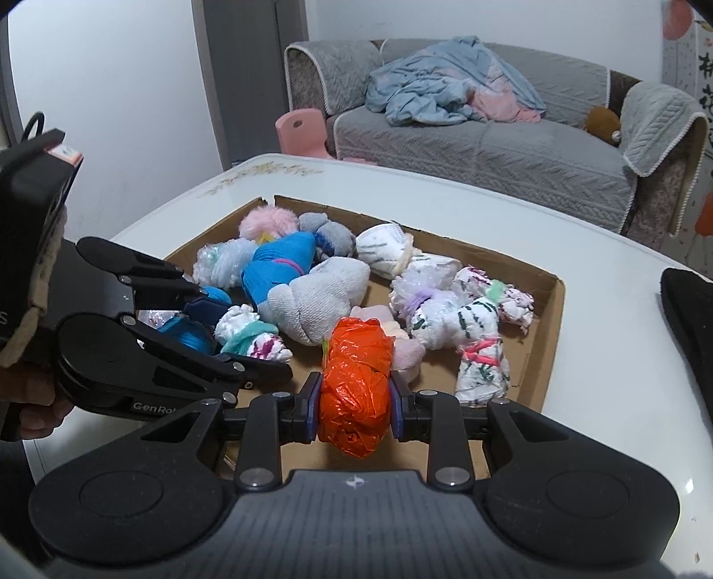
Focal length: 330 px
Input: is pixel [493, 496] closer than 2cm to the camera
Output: no
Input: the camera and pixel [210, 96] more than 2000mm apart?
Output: no
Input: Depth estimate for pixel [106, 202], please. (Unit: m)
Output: approx. 1.003m
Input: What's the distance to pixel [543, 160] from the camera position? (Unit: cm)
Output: approx. 86.5cm
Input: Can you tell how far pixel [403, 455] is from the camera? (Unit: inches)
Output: approx. 7.1in
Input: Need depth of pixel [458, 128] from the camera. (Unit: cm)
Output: approx. 102.1cm
